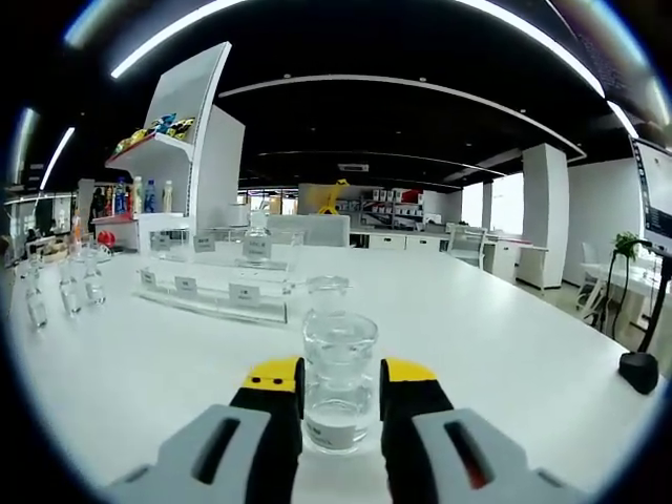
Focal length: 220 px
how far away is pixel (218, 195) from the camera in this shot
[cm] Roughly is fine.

Roughly 282 cm

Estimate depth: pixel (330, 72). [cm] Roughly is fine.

Roughly 211 cm

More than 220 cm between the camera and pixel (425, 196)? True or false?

True

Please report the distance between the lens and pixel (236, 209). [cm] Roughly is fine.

Roughly 252 cm

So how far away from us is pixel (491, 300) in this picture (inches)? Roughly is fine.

Roughly 15 in

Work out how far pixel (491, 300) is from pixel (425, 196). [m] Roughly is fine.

Roughly 5.49 m

